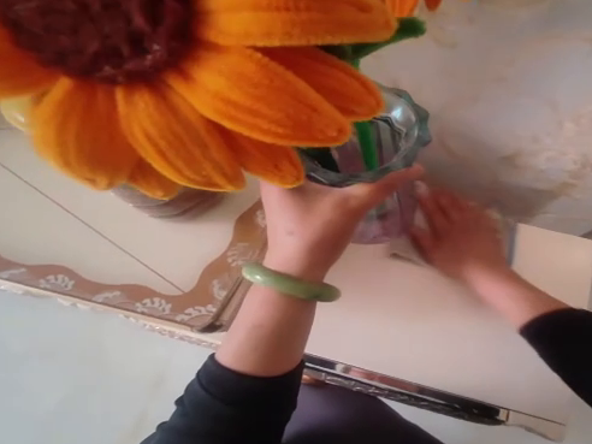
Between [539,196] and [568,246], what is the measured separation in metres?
0.15

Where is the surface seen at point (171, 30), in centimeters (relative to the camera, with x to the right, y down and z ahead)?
(-3.4, -7.3, 12.0)

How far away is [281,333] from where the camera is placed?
0.24 m

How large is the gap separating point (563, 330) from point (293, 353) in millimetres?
274

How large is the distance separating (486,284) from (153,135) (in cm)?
39.2

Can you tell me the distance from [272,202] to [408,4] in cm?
20.5

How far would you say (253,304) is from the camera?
0.24 m

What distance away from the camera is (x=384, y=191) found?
0.23 meters

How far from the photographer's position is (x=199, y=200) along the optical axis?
0.36 metres

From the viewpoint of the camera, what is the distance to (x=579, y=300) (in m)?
0.42

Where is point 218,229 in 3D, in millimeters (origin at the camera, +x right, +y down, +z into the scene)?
(-70, 10, 372)

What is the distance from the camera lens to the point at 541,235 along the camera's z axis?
1.497 feet

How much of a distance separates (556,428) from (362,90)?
0.50 meters

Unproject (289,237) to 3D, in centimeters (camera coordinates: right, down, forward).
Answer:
(-0.4, 1.2, 23.5)

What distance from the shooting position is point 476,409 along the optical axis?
37.7 cm

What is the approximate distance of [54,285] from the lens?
37.5 cm

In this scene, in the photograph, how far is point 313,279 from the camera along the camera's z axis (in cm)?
24.0
